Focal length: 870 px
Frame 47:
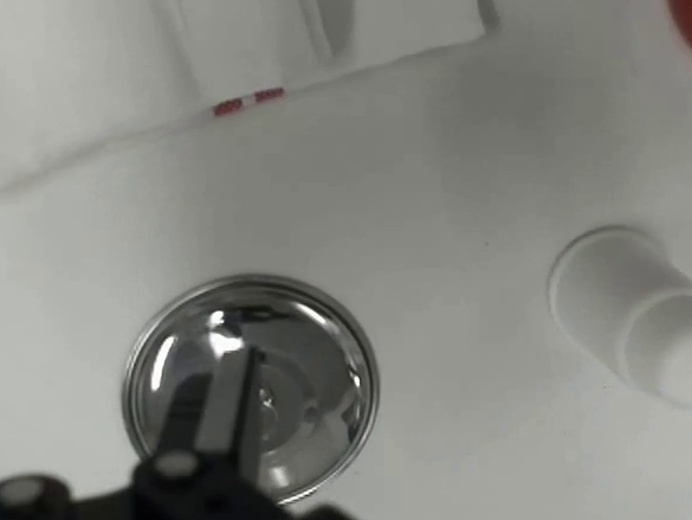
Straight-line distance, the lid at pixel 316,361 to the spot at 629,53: 15.5 centimetres.
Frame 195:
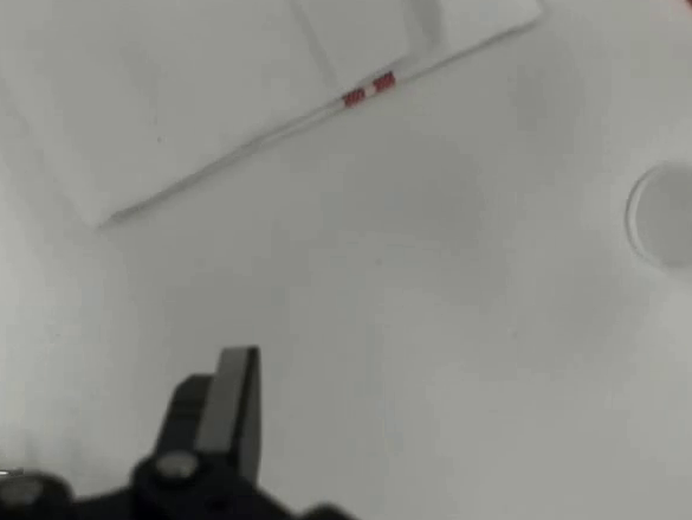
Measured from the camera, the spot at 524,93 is 37.5 centimetres away.
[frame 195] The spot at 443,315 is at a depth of 37.5 centimetres.
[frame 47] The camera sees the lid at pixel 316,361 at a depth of 31.8 centimetres.
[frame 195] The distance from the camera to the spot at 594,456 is 39.4 centimetres.
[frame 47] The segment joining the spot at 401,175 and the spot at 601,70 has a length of 7.8 centimetres.
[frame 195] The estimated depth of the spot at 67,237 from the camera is 34.4 centimetres.
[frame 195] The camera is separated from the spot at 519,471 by 38.8 centimetres.
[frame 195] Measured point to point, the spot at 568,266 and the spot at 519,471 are 9.4 centimetres apart.
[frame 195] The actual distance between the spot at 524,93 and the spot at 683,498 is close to 20.1 centimetres.
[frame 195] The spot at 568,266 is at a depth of 38.4 centimetres.
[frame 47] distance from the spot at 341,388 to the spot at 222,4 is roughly 14.2 centimetres
